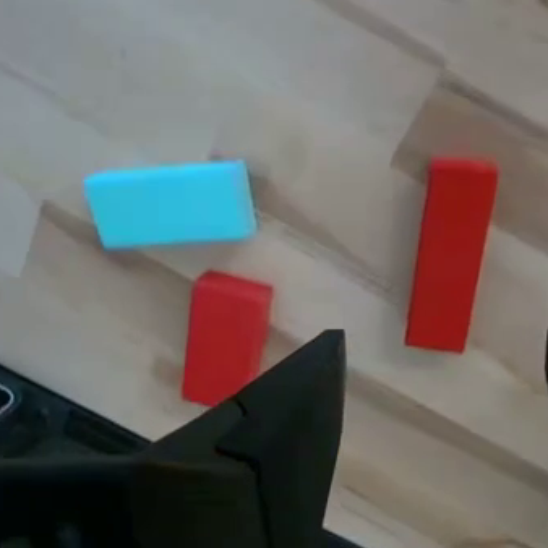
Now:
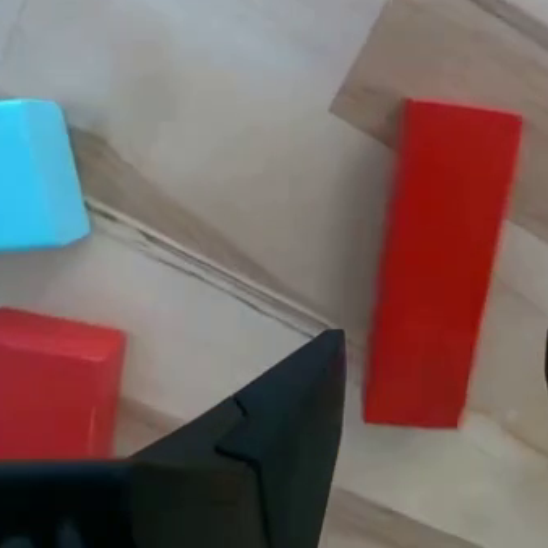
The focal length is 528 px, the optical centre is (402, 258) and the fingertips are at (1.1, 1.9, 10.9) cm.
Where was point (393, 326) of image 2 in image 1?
[423, 288]
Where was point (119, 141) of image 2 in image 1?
[276, 181]
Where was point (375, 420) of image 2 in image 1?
[412, 344]
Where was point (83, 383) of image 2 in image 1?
[251, 314]
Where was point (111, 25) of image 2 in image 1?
[272, 118]
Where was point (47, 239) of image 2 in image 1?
[233, 235]
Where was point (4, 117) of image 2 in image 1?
[213, 171]
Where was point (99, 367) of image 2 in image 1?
[260, 305]
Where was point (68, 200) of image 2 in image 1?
[246, 215]
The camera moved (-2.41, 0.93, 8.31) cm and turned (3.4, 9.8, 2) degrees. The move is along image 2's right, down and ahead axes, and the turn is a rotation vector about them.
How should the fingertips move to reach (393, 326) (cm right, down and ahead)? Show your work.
Match in image 1: (423, 288)
Lens distortion: small
Without the rotation = (423, 288) rotated by (-3.4, -9.8, -2) degrees = (334, 321)
Disparity in x = 334 - 393 = -59 px
Pixels from centre = 334 - 402 = -68 px
Depth = (focal length * move right - pixels from centre * move ahead) / disparity = (528 * (-2.41) - (-68) * 8.31) / (-59) = (-1272.48 - (-565.08)) / (-59) = -707.4 / (-59) = 12.0 cm
Right of the camera = (x - centre x) * depth / focal length = (393 - 402) * 12.0 / 528 = -0.2 cm
Down from the camera = (y - centre y) * depth / focal length = (326 - 258) * 12.0 / 528 = 1.5 cm
From the fingertips = (right, down, depth) - fingertips = (-0.2, 1.5, 12.0) - (1.1, 1.9, 10.9) = (-1.3, -0.4, 1.1) cm
Between the fingers? maybe
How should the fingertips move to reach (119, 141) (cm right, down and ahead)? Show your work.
Match in image 1: (276, 181)
Lens distortion: small
Without the rotation = (276, 181) rotated by (-3.4, -9.8, -2) degrees = (174, 216)
Disparity in y = 216 - 141 = 75 px
Pixels from centre = 216 - 258 = -42 px
Depth = (focal length * move down - pixels from centre * move ahead) / disparity = (528 * 0.93 - (-42) * 8.31) / 75 = (491.04 - (-349.02)) / 75 = 840.06 / 75 = 11.2 cm
Right of the camera = (x - centre x) * depth / focal length = (119 - 402) * 11.2 / 528 = -6.0 cm
Down from the camera = (y - centre y) * depth / focal length = (141 - 258) * 11.2 / 528 = -2.5 cm
From the fingertips = (right, down, depth) - fingertips = (-6.0, -2.5, 11.2) - (1.1, 1.9, 10.9) = (-7.1, -4.4, 0.3) cm
Between the fingers? no
